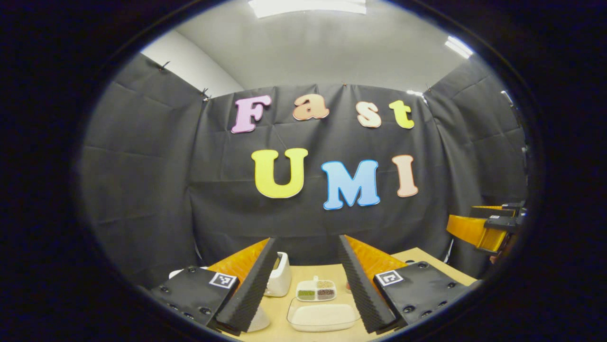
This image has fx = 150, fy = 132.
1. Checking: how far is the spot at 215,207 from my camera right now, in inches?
35
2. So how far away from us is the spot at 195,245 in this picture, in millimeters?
829
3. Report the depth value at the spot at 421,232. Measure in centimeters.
82
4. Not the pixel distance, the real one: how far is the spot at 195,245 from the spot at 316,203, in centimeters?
104
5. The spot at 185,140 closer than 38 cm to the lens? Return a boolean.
false
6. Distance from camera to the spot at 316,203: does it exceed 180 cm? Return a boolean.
false
